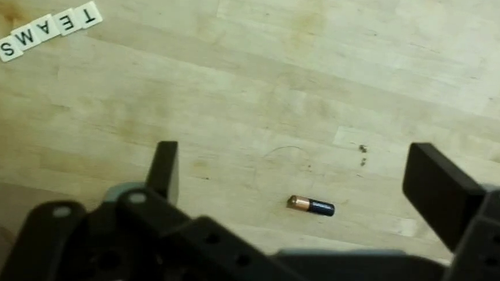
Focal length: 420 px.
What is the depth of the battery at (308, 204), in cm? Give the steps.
True span: about 5.3 cm
Endpoints: (287, 200), (335, 211)
Apparent span = sqrt((335 - 287)^2 + (211 - 200)^2) = 49 px
Distance from the camera = focal length * true span / apparent span = 420 * 5.3 / 49 = 45.4 cm
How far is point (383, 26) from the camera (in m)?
0.40
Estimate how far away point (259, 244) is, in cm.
48.3
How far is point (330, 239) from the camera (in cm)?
49.4
